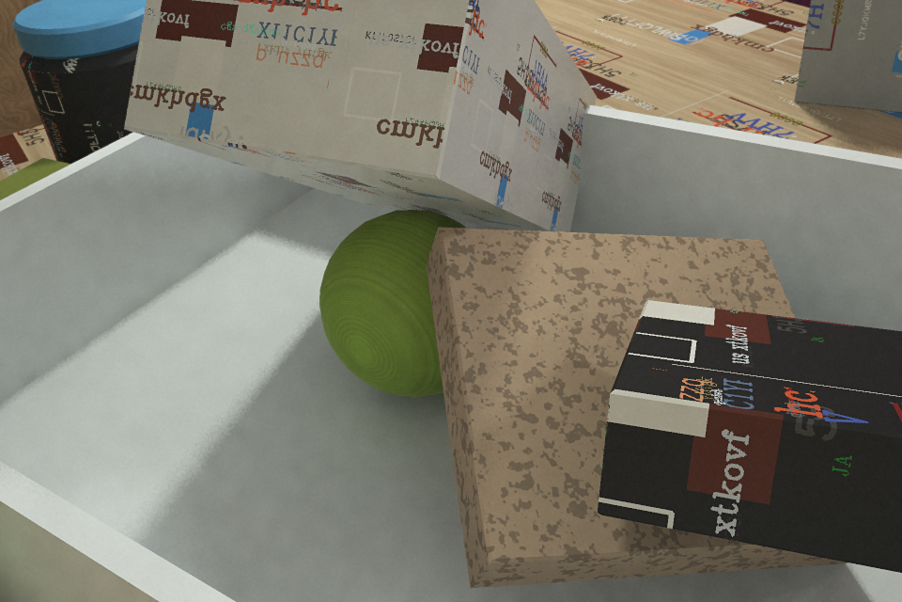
Input: The surface at (883, 498) from the box at (374, 101), distance?
1: 15 cm 2: 26 cm
Output: 1
Input: Tell me the distance from the viewpoint to the surface at (173, 372).
1: 18 cm 2: 36 cm
Output: 2
Input: Which sits in front relative to the camera, the surface at (508, 161) or the surface at (695, 330)?
1: the surface at (695, 330) 2: the surface at (508, 161)
Output: 1
Input: Looking at this photo, what's the depth of the box at (374, 101)?
1: 22 cm 2: 41 cm
Output: 1
Input: Depth reading at the surface at (817, 252)?
1: 33 cm 2: 64 cm
Output: 1
Input: What's the spatial distance between the surface at (322, 233) and the surface at (734, 547)?
1: 13 cm 2: 57 cm 3: 122 cm 4: 27 cm
Output: 4
